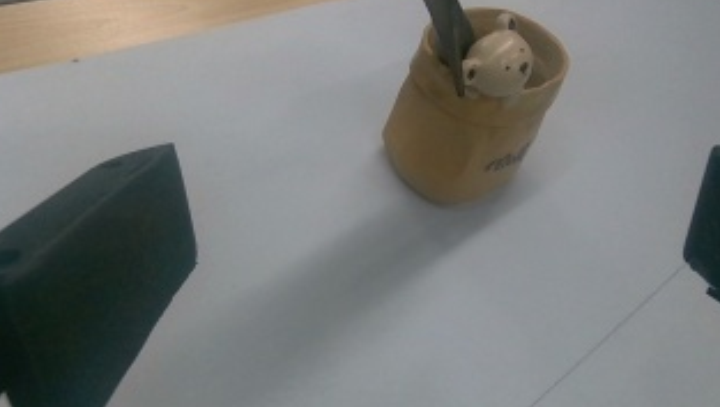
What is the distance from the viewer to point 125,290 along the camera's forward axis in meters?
0.07

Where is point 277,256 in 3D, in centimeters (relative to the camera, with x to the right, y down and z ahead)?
(-3.9, 2.5, 24.3)

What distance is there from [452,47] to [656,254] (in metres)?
0.18

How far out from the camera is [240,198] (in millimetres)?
261

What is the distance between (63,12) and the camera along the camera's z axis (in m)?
0.36

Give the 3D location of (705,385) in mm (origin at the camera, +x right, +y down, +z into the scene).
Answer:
(168, 89, 226)

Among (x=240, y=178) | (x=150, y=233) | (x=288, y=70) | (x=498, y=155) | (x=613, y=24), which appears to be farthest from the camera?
(x=613, y=24)

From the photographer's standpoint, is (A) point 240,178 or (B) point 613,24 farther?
(B) point 613,24

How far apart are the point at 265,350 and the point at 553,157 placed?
21.1 cm

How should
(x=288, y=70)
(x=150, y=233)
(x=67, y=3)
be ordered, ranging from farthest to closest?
(x=67, y=3), (x=288, y=70), (x=150, y=233)

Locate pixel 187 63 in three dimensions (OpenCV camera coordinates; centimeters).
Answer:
(-10.5, -8.7, 32.0)

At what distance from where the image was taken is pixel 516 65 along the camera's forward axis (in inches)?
7.71

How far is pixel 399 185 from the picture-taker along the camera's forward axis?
280mm

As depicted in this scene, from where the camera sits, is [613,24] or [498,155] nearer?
[498,155]

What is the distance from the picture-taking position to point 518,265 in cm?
25.7

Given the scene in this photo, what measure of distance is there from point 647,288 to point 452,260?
11.0 cm

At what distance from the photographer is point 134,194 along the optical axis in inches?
2.94

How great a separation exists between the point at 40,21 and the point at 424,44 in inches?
10.95

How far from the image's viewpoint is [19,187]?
0.815 ft

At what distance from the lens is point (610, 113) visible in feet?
1.14

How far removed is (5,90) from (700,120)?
45.4cm

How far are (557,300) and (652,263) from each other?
0.07m

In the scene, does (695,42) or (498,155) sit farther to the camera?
(695,42)
